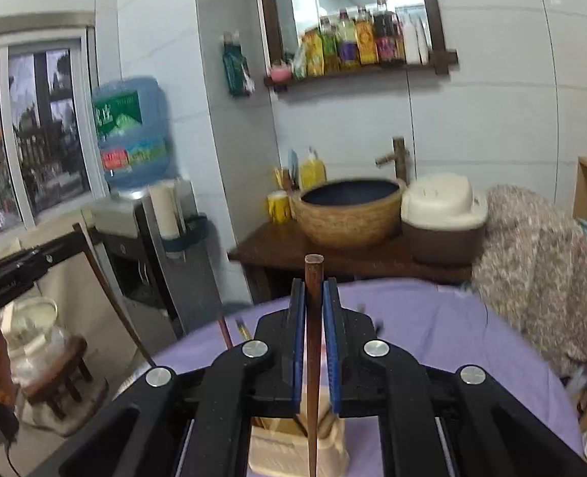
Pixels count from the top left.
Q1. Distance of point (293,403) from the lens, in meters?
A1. The estimated depth of point (293,403) from the camera is 0.07 meters.

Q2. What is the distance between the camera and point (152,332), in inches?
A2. From where the picture was taken, point (152,332) is about 47 inches away.

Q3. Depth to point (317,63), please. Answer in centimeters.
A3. The camera is separated from point (317,63) by 104 centimeters.

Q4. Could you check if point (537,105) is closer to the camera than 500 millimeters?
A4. no

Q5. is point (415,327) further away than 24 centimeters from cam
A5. yes

